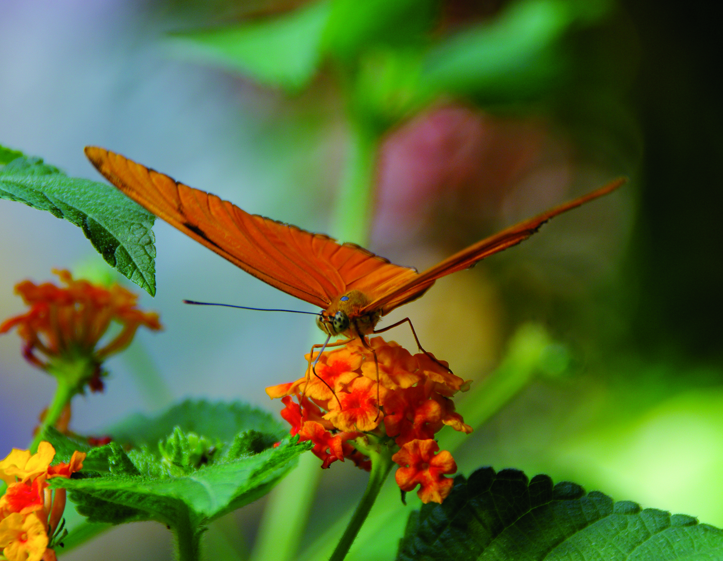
[request] The green leaf at pixel 181,465 is how far from the camera, in metres? Leave out the unit.
[reply] 0.137
[request] Give me the direct distance from the green leaf at pixel 181,465 to the butterfly at pixel 306,251. Report lengths in metres. Leave out the unit.
[reply] 0.038
[request] Estimate how far from the lens the butterfly at pixel 306,251 is. Report lengths in metres. Leave out the unit.
[reply] 0.152
[request] Please identify which of point 144,213 and point 53,320 is nearest the camera.
[reply] point 144,213
[request] Is point 249,258 less than 0.1 m from the camera?
[reply] no
[request] need distance point 249,258 to point 53,320
Report lengths in metres. Leave out the unit.
[reply] 0.044
